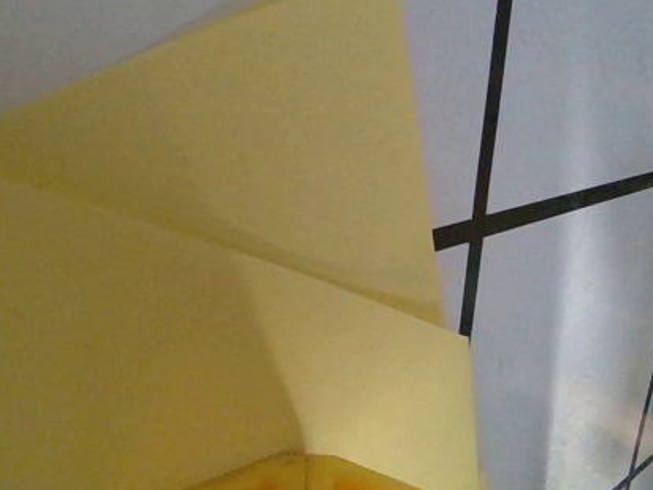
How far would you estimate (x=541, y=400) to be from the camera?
0.471 ft

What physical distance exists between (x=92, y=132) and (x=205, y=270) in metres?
0.02

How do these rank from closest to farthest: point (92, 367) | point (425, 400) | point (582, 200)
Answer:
1. point (92, 367)
2. point (425, 400)
3. point (582, 200)

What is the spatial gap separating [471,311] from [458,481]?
36 mm

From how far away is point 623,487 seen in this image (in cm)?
20.2

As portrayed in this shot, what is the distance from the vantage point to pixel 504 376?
12.9cm

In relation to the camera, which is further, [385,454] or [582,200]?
[582,200]

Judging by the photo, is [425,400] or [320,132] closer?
[320,132]

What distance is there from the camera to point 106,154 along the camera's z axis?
2.37 inches

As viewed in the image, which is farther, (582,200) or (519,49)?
(582,200)

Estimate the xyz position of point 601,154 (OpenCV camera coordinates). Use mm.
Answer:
(56, -18, 131)

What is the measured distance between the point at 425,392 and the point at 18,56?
0.268 feet

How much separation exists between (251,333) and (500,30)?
60 millimetres

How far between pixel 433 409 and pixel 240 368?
46 mm

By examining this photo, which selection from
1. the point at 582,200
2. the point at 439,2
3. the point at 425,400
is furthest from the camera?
the point at 582,200

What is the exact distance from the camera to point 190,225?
0.225ft

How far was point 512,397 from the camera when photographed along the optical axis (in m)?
0.13

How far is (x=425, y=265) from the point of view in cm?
10.1

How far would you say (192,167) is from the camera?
6.7cm

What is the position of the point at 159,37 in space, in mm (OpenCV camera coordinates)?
(-17, -21, 62)

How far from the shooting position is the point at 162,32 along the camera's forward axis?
0.06 m

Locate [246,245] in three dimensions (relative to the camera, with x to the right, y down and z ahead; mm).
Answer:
(-10, 0, 74)
